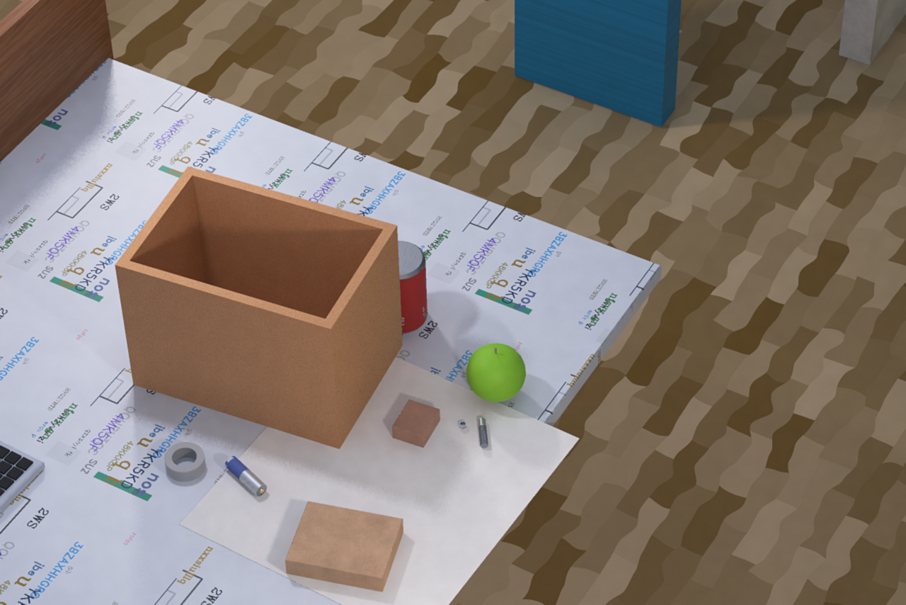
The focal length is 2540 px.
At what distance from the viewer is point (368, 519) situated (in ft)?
10.317

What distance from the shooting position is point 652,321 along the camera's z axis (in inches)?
173.45

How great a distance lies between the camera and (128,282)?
10.529 feet

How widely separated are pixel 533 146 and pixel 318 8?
591mm

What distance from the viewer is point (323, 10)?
5034 millimetres

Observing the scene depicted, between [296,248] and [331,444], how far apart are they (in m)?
0.265

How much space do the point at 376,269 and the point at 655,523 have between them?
3.443 feet

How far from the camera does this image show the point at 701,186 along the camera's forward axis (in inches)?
183.03

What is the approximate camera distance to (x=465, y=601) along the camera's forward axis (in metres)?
3.979

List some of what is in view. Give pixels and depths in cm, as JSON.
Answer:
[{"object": "block", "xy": [416, 423], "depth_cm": 326.4}]

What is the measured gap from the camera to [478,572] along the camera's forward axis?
13.188ft

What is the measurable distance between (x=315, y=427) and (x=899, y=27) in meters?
2.122

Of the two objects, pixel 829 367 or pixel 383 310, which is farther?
pixel 829 367

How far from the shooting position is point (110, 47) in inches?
150.75

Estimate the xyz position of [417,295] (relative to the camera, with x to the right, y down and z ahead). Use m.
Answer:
(-0.047, -0.010, 3.368)

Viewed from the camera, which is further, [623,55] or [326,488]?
[623,55]

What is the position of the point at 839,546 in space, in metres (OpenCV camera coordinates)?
(0.614, 0.388, 4.044)

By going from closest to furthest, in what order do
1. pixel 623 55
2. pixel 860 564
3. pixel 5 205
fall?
pixel 5 205 → pixel 860 564 → pixel 623 55
